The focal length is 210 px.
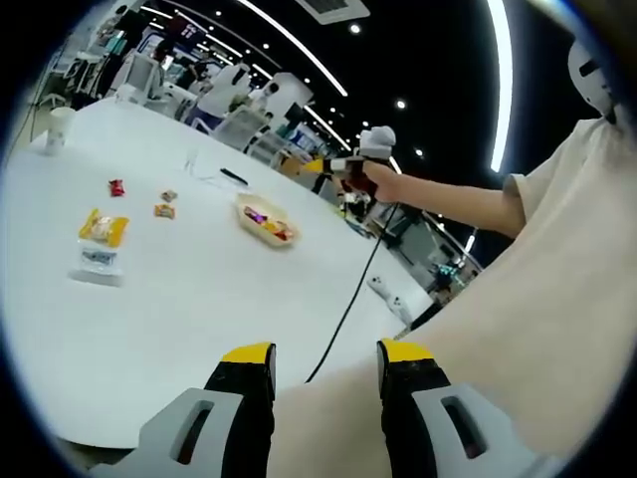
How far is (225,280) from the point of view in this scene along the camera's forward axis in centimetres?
31.4

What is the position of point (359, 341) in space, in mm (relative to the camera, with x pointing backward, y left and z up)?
(-441, -84, -221)

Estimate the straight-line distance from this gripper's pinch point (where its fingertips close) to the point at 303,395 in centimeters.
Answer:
19.2

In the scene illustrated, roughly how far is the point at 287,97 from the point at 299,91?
0.360m

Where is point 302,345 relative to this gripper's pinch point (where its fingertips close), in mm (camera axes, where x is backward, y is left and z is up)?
(-194, 31, -115)

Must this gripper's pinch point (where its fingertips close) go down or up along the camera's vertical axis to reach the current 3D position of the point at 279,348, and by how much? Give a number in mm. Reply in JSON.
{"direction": "down", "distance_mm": 104}

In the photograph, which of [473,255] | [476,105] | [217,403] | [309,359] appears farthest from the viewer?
[473,255]

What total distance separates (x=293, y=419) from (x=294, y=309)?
0.213 m

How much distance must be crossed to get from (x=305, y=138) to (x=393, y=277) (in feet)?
15.703

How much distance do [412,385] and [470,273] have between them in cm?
566.7

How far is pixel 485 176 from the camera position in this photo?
2.936 m

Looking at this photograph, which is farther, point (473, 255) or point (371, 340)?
point (473, 255)

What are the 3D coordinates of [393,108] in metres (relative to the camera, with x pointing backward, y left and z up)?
(-3.371, -1.398, 2.680)

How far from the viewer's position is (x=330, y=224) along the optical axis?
1.179 meters

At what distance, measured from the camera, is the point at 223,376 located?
0.068 m

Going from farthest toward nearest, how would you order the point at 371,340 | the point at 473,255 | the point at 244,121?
the point at 473,255, the point at 244,121, the point at 371,340

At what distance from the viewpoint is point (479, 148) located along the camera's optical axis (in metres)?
2.524

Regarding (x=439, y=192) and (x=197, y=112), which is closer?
(x=439, y=192)

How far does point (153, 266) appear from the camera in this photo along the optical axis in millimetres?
221

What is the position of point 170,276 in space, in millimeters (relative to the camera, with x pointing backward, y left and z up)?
(-234, 210, -45)

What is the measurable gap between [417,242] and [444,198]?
16.035 ft

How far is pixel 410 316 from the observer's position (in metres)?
0.754

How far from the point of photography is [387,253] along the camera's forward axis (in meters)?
1.877

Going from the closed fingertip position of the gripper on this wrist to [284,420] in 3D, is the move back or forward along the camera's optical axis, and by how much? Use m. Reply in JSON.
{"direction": "forward", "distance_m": 0.059}

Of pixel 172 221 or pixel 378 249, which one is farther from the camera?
pixel 378 249

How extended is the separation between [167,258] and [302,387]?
269 mm

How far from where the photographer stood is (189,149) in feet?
1.957
